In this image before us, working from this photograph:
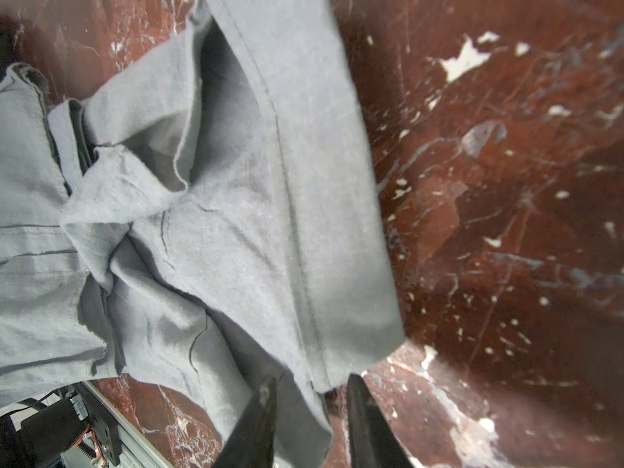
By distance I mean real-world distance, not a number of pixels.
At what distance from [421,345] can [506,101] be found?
8.6cm

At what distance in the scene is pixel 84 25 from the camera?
0.663 ft

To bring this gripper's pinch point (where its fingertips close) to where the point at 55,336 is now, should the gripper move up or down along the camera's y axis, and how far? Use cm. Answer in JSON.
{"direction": "down", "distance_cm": 2.7}

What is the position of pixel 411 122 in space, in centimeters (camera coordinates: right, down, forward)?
(3.6, -3.7, 9.5)

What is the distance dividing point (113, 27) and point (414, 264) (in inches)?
9.57

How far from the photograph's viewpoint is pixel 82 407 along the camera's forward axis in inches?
14.72

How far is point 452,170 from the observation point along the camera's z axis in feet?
0.299

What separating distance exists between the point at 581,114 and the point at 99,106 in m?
0.220

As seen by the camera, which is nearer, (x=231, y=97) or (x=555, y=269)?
(x=555, y=269)

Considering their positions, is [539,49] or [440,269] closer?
[539,49]

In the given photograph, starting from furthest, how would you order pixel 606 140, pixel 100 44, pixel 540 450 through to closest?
pixel 100 44
pixel 540 450
pixel 606 140

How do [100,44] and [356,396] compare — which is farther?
[100,44]

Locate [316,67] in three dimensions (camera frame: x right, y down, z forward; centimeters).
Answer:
(0.2, -5.0, 8.6)

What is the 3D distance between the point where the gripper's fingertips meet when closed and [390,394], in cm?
4.8

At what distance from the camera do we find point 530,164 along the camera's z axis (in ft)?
0.263

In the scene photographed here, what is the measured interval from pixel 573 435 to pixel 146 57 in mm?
228

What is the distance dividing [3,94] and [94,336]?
209 millimetres

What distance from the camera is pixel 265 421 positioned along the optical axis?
7.2 cm

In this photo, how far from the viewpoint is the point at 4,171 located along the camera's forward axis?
0.223 meters

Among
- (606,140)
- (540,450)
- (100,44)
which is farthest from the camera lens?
(100,44)

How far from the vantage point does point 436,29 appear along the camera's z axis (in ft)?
0.283

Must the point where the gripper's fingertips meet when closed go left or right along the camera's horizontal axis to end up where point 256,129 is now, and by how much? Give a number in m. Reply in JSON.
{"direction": "left", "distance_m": 0.021}

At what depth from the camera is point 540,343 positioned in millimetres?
87

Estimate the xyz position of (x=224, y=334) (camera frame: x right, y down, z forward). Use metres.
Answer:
(-0.054, 0.058, 0.162)

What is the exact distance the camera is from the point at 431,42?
0.087m

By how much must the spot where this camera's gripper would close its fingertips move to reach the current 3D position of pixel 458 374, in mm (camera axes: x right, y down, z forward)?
(59, 0, 8)
